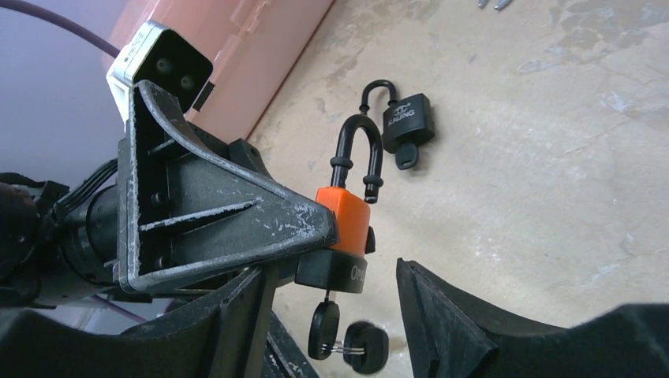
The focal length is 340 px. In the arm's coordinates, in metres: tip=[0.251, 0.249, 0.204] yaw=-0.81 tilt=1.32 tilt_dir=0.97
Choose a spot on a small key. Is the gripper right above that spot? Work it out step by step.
Small key: pixel (323, 330)
Spot straight below the gripper: (336, 254)
Error right in the picture ~ -0.008 m
Error up in the picture ~ -0.031 m
Picture right, in the arm's axes = (cos(yaw), sin(yaw)) = (cos(-0.81), sin(-0.81)) = (0.689, -0.724)
Picture up, in the arm's axes = (-sin(yaw), cos(yaw)) = (0.724, 0.689)
Move = error right * picture right + error up * picture up = -0.008 * (0.689, -0.724) + (-0.031) * (0.724, 0.689) = (-0.028, -0.016) m
Goal = tip + move = (0.251, 0.249) + (-0.028, -0.016) = (0.223, 0.233) m
Distance to move = sqrt((-0.028)**2 + (-0.016)**2) = 0.032 m
Lined up (within 0.02 m)? 0.032 >= 0.02, so no
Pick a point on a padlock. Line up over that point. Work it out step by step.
Padlock: pixel (333, 267)
Spot straight below the gripper: (336, 254)
Error right in the picture ~ 0.007 m
Error up in the picture ~ -0.008 m
Picture right, in the arm's axes = (cos(yaw), sin(yaw)) = (cos(-0.81), sin(-0.81)) = (0.689, -0.724)
Picture up, in the arm's axes = (-sin(yaw), cos(yaw)) = (0.724, 0.689)
Move = error right * picture right + error up * picture up = 0.007 * (0.689, -0.724) + (-0.008) * (0.724, 0.689) = (-0.001, -0.011) m
Goal = tip + move = (0.251, 0.249) + (-0.001, -0.011) = (0.250, 0.238) m
Distance to move = sqrt((-0.001)**2 + (-0.011)**2) = 0.011 m
Lined up before moving (within 0.02 m)? 0.011 < 0.02, so yes
